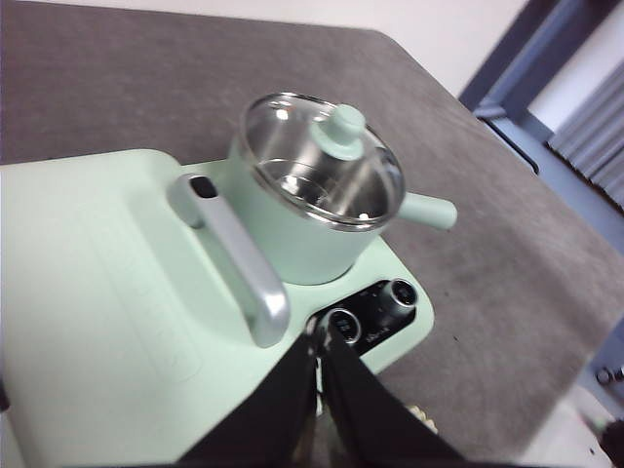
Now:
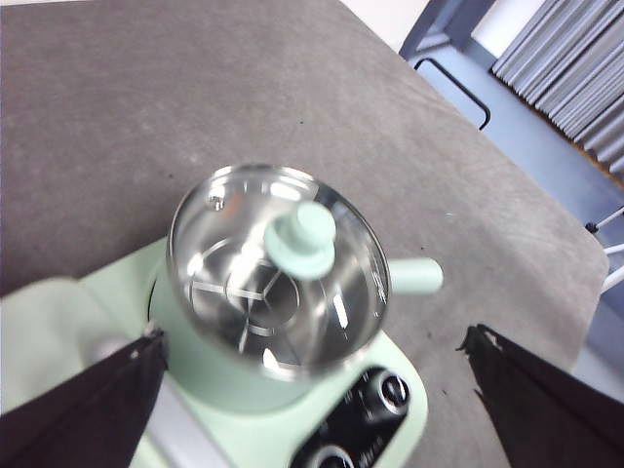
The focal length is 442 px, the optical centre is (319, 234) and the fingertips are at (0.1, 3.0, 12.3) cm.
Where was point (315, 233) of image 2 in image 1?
[350, 122]
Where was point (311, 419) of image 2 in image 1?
[331, 297]
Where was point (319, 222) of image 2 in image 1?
[354, 116]
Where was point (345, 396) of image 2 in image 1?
[360, 291]
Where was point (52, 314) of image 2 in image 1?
[148, 165]
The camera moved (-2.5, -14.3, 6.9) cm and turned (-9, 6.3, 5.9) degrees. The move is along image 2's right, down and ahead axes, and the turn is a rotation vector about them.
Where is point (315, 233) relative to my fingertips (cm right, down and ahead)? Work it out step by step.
In image 1: (350, 122)
Lens distortion: small
Corrected for the turn = (350, 122) rotated by (9, -6.3, -5.9) degrees = (286, 44)
Parallax in y = 44 - 233 = -189 px
Pixels from centre = 44 - 234 = -190 px
Depth = (focal length × move down - pixels from centre × move ahead) / parallax = (442 × (-14.3) - (-190) × 6.9) / (-189) = (-6320.6 - (-1311)) / (-189) = -5009.6 / (-189) = 26.5 cm
Right of the camera = (x - centre x) × depth / focal length = (315 - 319) × 26.5 / 442 = -0.2 cm
Down from the camera = (y - centre y) × depth / focal length = (233 - 234) × 26.5 / 442 = -0.1 cm
Offset = (right, down, depth) - fingertips = (-0.2, -0.1, 26.5) - (0.1, 3.0, 12.3) = (-0.3, -3.1, 14.2) cm
Is that point where the fingertips would close? no
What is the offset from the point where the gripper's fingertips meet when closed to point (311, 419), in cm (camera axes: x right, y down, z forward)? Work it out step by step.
In image 1: (331, 297)
Lens distortion: small
Corrected for the turn = (331, 297) rotated by (9, -6.3, -5.9) degrees = (285, 228)
Parallax in y = 228 - 419 = -191 px
Pixels from centre = 228 - 234 = -6 px
Depth = (focal length × move down - pixels from centre × move ahead) / parallax = (442 × (-14.3) - (-6) × 6.9) / (-191) = (-6320.6 - (-41.4)) / (-191) = -6279.2 / (-191) = 32.9 cm
Right of the camera = (x - centre x) × depth / focal length = (311 - 319) × 32.9 / 442 = -0.6 cm
Down from the camera = (y - centre y) × depth / focal length = (419 - 234) × 32.9 / 442 = 13.8 cm
Offset = (right, down, depth) - fingertips = (-0.6, 13.8, 32.9) - (0.1, 3.0, 12.3) = (-0.7, 10.8, 20.6) cm
Is that point where the fingertips would close? no
